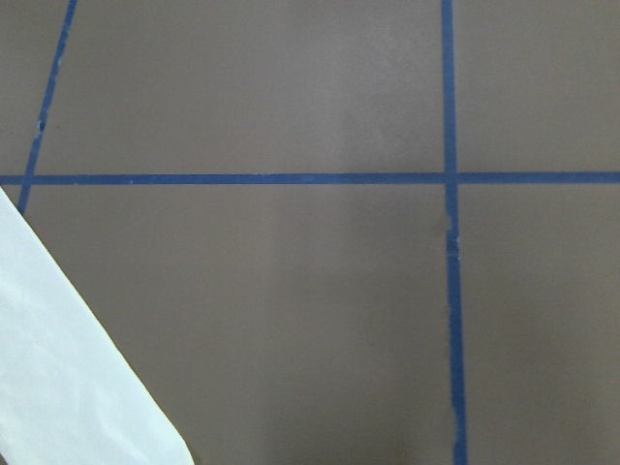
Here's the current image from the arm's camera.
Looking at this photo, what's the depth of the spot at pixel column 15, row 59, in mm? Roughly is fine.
486 mm
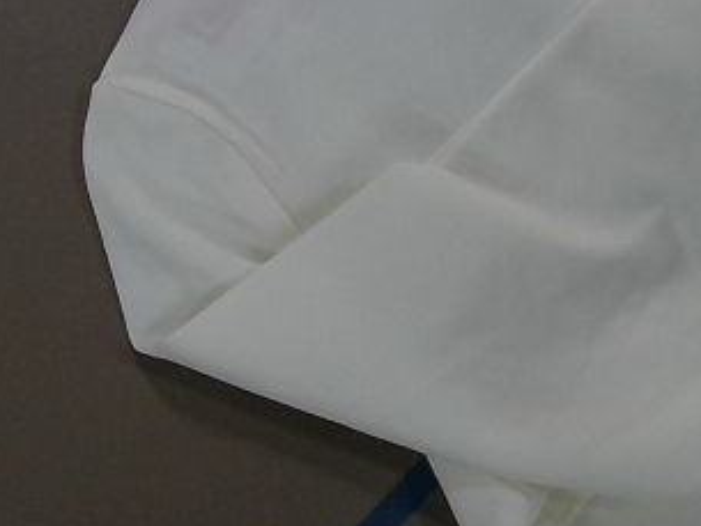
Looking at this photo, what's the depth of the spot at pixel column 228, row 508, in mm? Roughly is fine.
362 mm
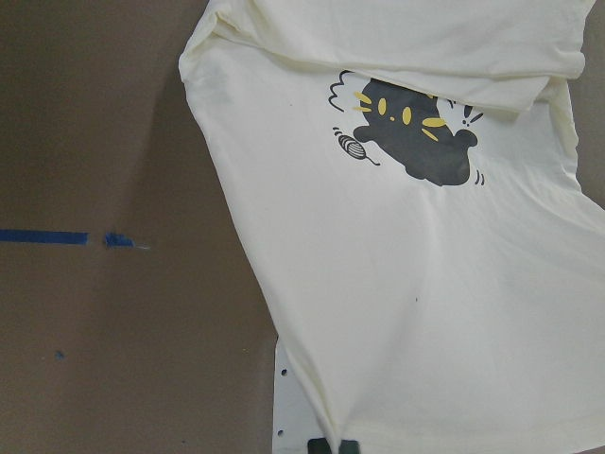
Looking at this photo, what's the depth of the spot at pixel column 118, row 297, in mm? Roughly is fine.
381 mm
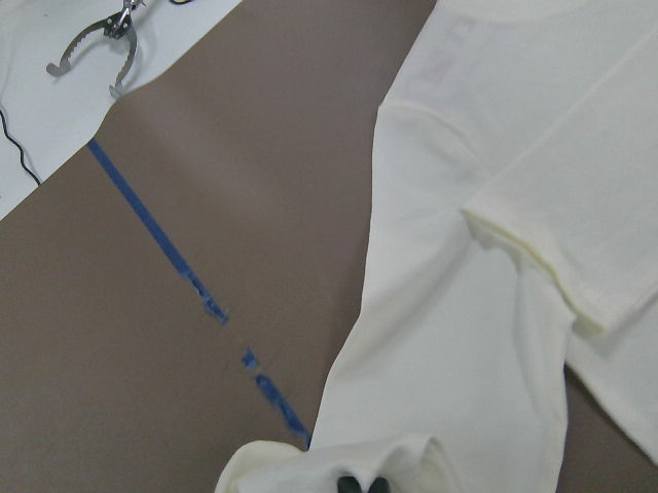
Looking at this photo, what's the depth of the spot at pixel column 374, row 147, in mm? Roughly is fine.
376 mm
